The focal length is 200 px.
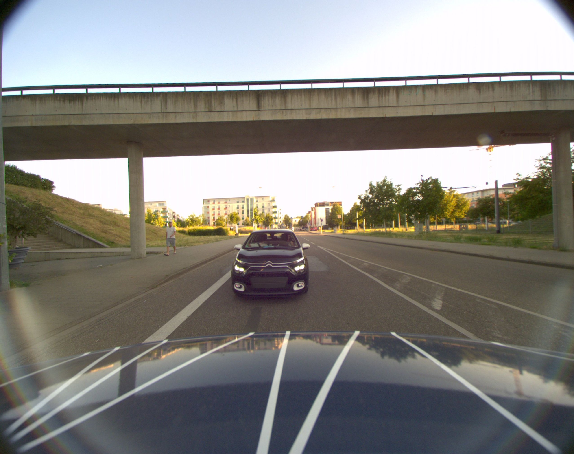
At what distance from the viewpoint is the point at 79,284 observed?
236 inches

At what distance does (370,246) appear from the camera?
52.1 ft

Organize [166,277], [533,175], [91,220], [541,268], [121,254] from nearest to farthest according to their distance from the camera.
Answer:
1. [166,277]
2. [541,268]
3. [121,254]
4. [91,220]
5. [533,175]

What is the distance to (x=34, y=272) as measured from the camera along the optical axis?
317 inches

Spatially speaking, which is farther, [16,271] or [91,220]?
[91,220]

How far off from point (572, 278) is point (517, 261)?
2667 mm

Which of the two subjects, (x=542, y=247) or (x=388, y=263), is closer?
(x=388, y=263)

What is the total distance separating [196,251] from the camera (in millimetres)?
12929

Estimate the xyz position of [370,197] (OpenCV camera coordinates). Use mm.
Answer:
(11747, -4157, 28587)

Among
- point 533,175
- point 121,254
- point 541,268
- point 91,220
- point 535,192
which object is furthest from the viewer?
point 533,175

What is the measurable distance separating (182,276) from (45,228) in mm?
7877

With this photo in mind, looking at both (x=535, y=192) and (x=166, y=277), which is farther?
(x=535, y=192)

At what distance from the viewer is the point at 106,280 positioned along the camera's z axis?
6.31 meters

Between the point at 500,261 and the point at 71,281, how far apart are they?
15.9m

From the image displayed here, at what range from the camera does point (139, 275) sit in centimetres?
677

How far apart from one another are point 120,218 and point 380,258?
2728cm

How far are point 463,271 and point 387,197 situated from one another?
20930 mm

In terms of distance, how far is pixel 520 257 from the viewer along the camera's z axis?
888 centimetres

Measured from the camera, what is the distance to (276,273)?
4.03 metres

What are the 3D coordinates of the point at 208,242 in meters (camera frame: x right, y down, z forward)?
(-7.43, 1.50, 19.56)

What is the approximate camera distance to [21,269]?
8.76 meters

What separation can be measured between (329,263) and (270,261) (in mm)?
5118

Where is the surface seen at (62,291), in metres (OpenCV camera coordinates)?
(-5.83, 1.68, 5.35)
